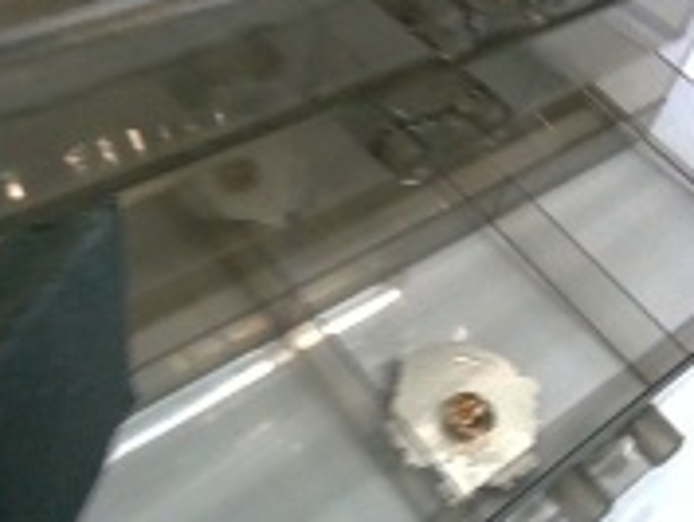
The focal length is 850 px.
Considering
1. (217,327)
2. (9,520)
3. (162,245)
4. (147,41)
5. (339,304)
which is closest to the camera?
(9,520)

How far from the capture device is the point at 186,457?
18.3 centimetres

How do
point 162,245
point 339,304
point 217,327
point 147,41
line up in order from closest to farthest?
point 147,41
point 162,245
point 217,327
point 339,304

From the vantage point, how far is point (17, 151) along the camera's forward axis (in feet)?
0.39

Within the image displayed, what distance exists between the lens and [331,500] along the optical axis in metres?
0.18

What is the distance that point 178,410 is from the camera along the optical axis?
0.19 metres

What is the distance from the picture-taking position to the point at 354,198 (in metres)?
0.19

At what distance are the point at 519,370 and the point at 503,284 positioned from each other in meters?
0.03

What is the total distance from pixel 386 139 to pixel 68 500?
0.374 feet

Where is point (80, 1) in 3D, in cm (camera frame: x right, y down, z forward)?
(-3.5, -3.4, 11.0)

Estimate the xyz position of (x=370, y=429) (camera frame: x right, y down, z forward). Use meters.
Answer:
(0.005, 0.038, 0.194)

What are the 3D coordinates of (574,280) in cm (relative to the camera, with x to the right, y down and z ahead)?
(6.2, 0.5, 23.3)

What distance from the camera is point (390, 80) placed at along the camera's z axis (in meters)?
0.17

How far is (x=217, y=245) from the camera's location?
0.539 feet

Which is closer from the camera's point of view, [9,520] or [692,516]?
[9,520]

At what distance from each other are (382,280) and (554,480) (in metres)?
0.07

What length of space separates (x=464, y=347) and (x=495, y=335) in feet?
0.04

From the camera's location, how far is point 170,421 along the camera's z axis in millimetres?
187

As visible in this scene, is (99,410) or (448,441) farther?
(448,441)

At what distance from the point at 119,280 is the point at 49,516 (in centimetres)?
2.6

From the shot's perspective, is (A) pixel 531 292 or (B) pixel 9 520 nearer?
(B) pixel 9 520

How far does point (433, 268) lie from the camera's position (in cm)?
22.6

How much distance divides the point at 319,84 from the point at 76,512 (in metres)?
0.09
